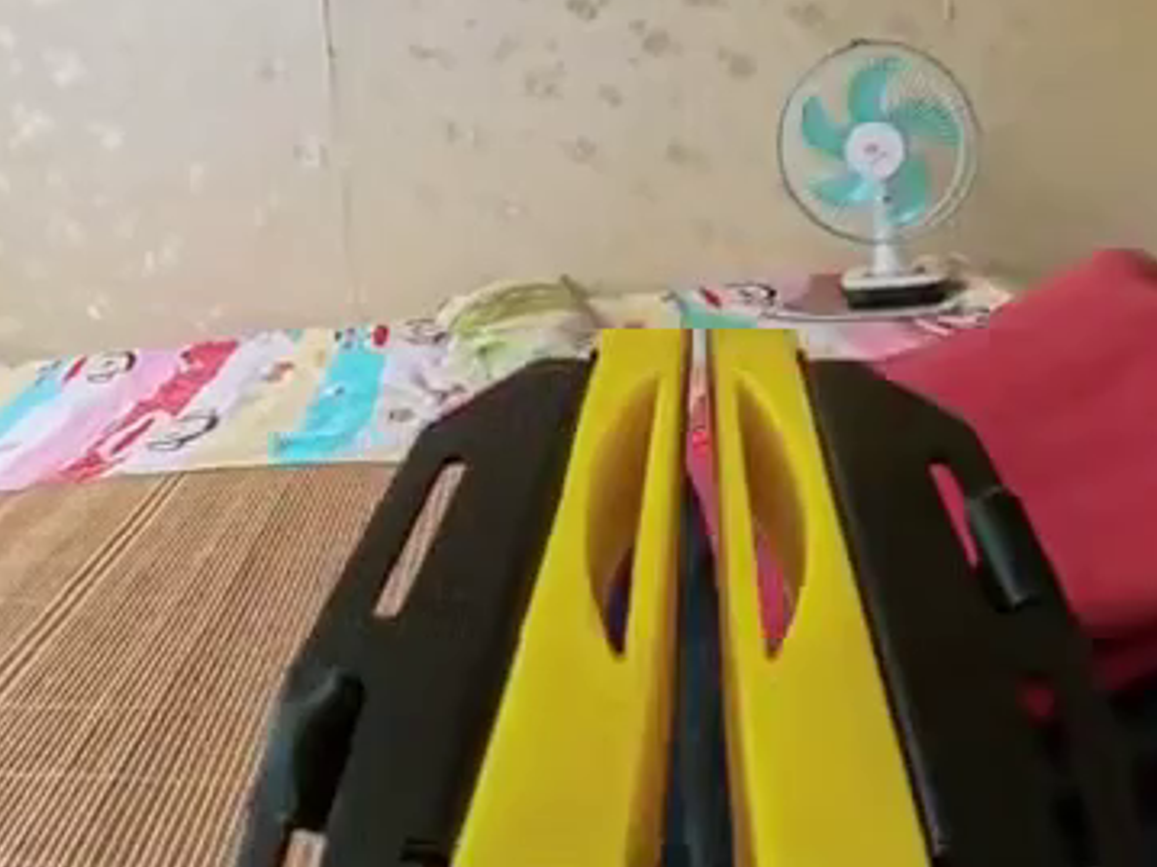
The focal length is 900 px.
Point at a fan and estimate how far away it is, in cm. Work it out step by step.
Pixel: (878, 140)
Edge pixels: (784, 174), (971, 174)
Size in pixels = 971 - 784 = 187 px
Actual size ≈ 38.4 cm
Depth = focal length * actual size / size in pixels = 900 * 38.4 / 187 = 184.8 cm
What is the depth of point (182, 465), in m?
1.225
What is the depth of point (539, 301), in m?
1.820
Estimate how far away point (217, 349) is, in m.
1.935
